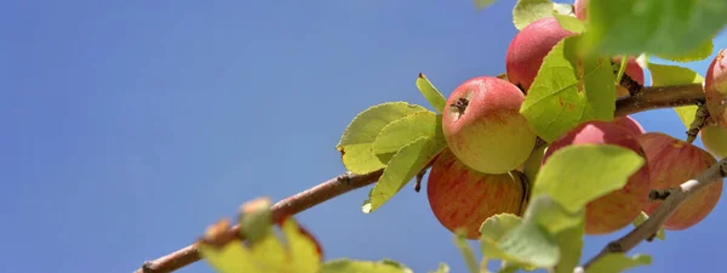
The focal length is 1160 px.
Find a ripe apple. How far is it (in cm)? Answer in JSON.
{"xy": [617, 199], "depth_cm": 62.2}
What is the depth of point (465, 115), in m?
0.736
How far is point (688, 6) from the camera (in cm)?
46.3
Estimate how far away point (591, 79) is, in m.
0.683
